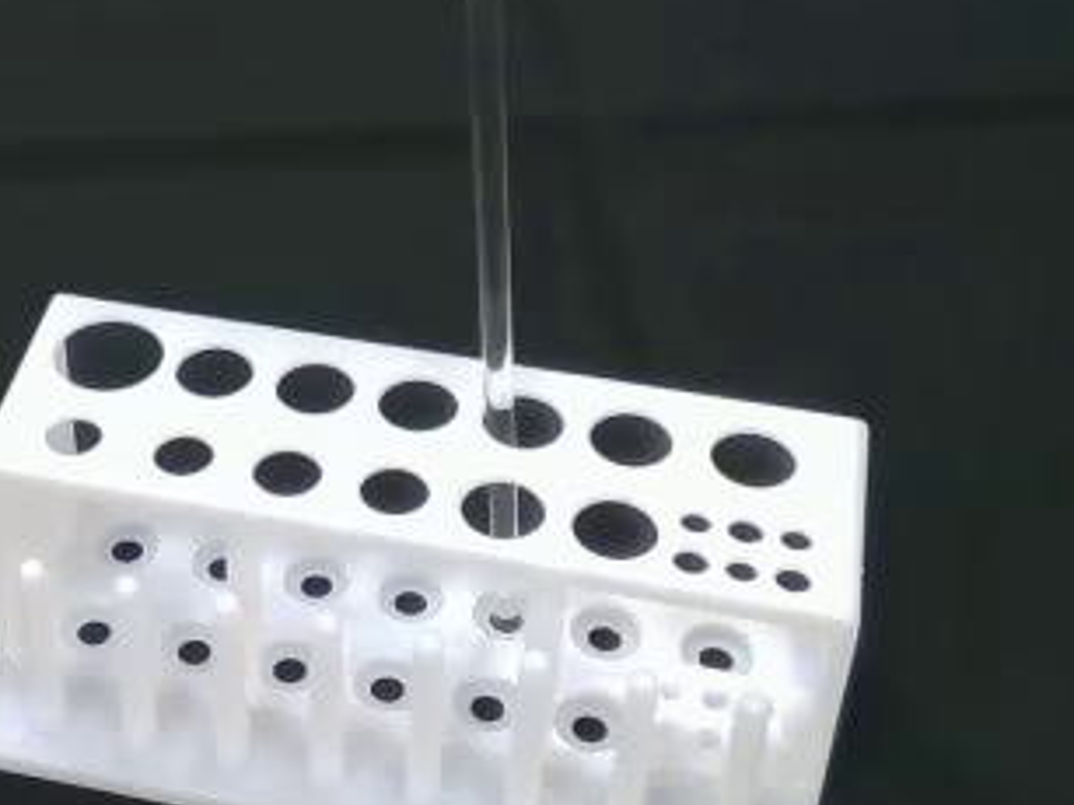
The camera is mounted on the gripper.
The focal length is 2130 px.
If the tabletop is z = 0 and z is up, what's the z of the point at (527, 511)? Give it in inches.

3.0 inches

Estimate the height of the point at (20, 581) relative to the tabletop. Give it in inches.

1.6 inches

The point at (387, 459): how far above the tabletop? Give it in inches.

3.5 inches

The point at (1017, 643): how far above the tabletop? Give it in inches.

0.0 inches

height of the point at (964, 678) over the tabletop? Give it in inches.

0.0 inches

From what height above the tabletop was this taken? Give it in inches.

19.7 inches

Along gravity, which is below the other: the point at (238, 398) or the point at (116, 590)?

the point at (116, 590)

